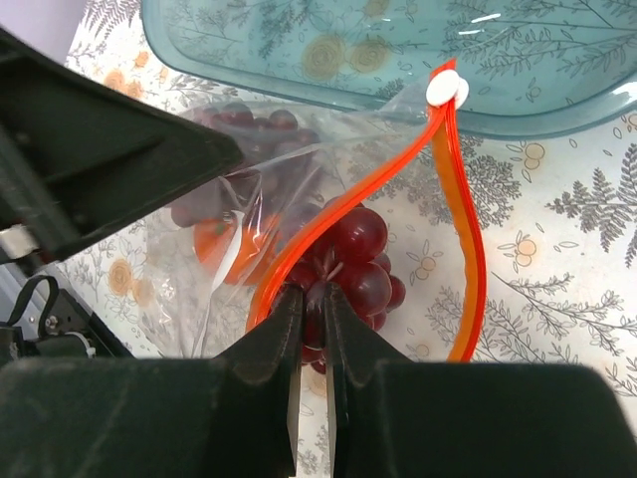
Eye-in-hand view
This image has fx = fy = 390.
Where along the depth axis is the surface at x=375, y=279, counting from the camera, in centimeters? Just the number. 14.2
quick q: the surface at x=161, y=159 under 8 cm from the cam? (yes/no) No
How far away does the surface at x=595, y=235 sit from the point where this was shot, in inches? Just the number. 8.8
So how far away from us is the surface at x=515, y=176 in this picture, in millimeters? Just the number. 245
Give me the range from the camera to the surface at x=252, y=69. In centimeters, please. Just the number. 35.3
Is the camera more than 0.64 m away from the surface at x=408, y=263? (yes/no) No
